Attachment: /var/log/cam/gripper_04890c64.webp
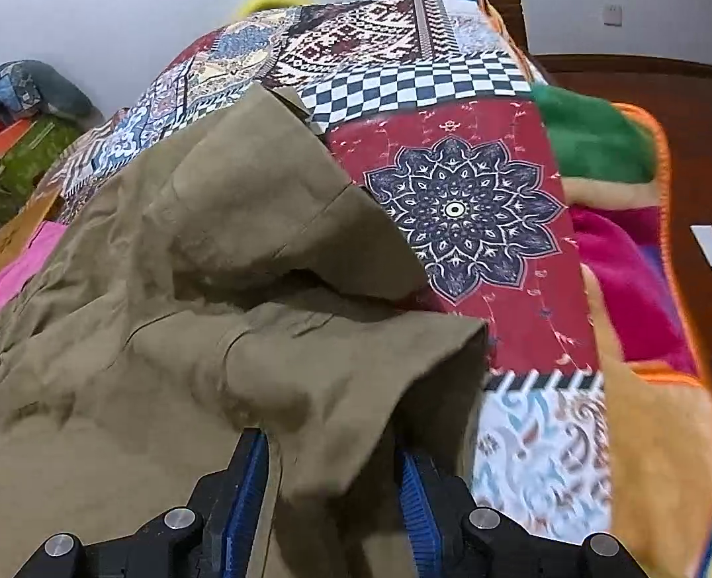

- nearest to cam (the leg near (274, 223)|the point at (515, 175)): The leg near (274, 223)
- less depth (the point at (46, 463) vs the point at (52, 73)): The point at (46, 463)
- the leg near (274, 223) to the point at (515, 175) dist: 15.5 centimeters
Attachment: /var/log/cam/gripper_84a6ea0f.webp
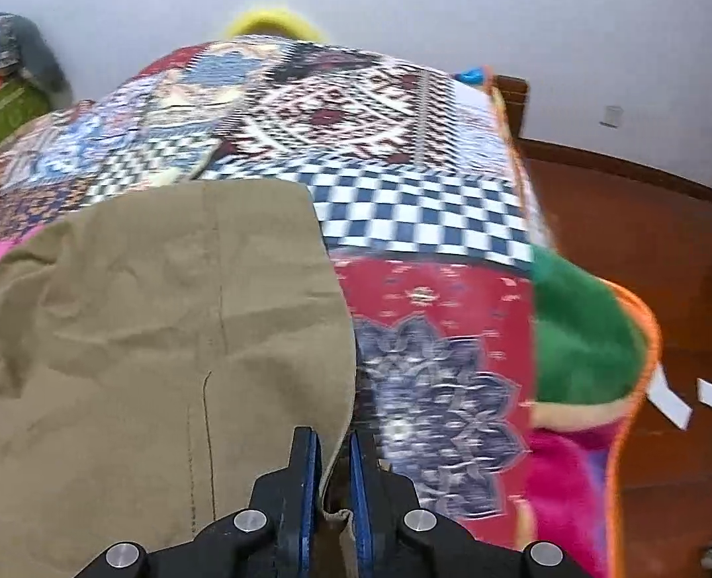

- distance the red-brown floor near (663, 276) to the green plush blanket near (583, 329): 116.3 centimeters
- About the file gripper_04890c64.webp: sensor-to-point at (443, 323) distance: 14.3 centimeters
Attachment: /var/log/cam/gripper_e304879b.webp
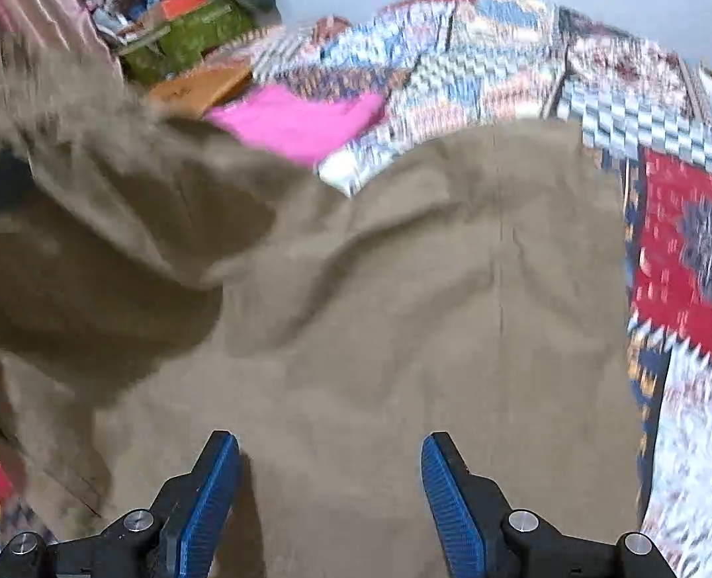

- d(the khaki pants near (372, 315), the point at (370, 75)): 49.3 centimeters
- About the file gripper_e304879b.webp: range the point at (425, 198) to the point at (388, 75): 41.0 centimeters
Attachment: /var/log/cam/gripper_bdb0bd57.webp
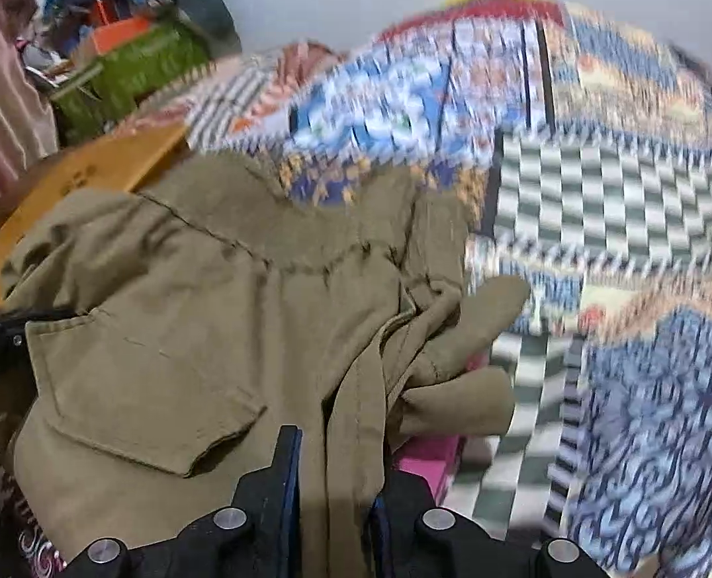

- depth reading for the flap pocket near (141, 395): 13.6 centimeters
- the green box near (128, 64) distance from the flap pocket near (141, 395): 128.2 centimeters
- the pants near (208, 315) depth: 15.7 centimeters
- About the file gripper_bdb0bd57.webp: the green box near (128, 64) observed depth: 98.2 centimeters
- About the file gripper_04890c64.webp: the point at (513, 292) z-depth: 18.7 centimeters
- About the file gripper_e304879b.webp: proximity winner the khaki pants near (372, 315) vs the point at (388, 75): The khaki pants near (372, 315)
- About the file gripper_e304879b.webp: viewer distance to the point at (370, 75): 54.8 centimeters
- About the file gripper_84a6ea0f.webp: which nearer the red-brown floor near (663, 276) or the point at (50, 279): The point at (50, 279)
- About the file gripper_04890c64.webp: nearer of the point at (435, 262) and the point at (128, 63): The point at (435, 262)
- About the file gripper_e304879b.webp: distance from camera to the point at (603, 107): 33.2 centimeters
